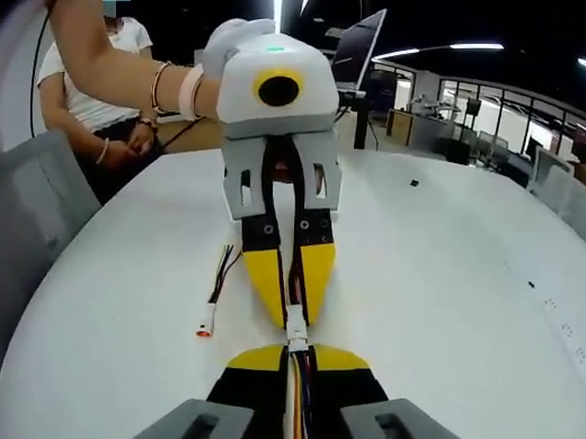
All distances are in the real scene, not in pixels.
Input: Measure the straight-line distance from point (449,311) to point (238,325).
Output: 0.170 metres
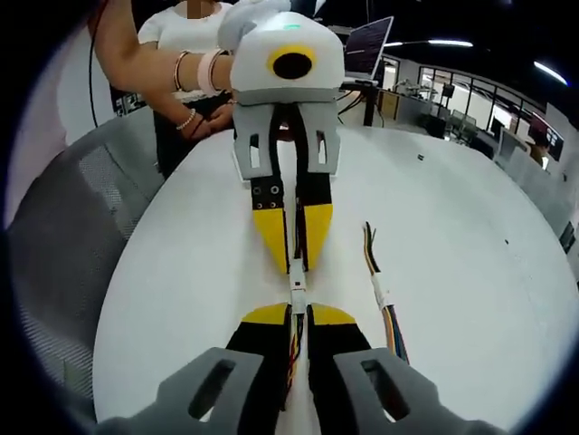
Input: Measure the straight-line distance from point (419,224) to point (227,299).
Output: 0.232 metres
